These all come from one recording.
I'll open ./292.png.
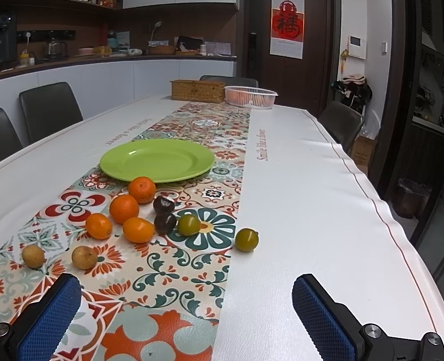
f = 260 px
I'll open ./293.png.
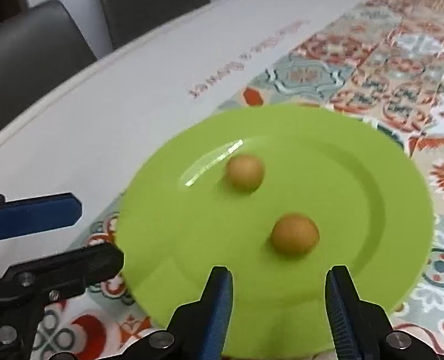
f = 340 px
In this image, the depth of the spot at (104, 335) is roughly 195 millimeters.
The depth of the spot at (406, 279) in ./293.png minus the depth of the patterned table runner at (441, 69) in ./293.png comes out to -188 millimeters.
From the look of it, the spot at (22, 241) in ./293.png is 268 millimeters from the camera.
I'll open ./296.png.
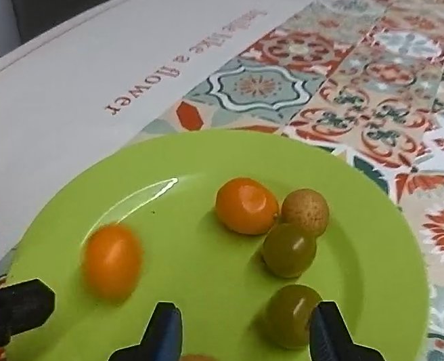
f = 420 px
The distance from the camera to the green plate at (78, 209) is 239 millimeters.
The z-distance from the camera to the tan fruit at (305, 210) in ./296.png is 213 millimeters.
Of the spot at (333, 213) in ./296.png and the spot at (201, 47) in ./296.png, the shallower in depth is the spot at (333, 213) in ./296.png.
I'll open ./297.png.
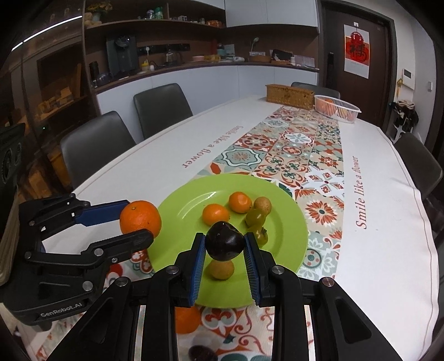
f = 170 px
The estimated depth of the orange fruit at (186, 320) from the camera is 124 millimeters.
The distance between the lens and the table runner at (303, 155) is 379 millimeters.
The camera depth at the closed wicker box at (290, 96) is 731 millimeters.
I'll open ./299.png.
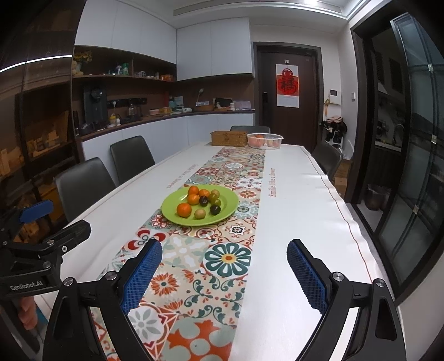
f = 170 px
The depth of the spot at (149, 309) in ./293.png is 182 millimeters.
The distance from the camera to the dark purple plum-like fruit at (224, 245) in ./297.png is 106 millimeters.
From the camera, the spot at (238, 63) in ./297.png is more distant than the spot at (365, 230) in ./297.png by 1291 millimeters.
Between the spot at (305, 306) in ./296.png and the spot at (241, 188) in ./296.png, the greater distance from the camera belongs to the spot at (241, 188) in ./296.png.
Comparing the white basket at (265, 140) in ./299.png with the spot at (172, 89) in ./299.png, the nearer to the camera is the white basket at (265, 140) in ./299.png.
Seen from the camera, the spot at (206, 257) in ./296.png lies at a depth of 223 millimeters.
